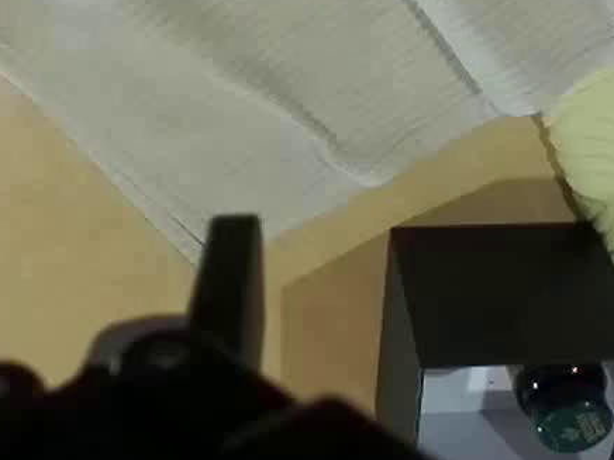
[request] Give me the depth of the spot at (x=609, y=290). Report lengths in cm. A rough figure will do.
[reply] About 55 centimetres
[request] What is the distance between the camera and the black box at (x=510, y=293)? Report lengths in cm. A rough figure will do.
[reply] About 54 centimetres
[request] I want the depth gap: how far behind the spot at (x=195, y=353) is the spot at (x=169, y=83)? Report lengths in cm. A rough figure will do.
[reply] About 39 centimetres
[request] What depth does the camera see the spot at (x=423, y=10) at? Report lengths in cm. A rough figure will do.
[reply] About 49 centimetres
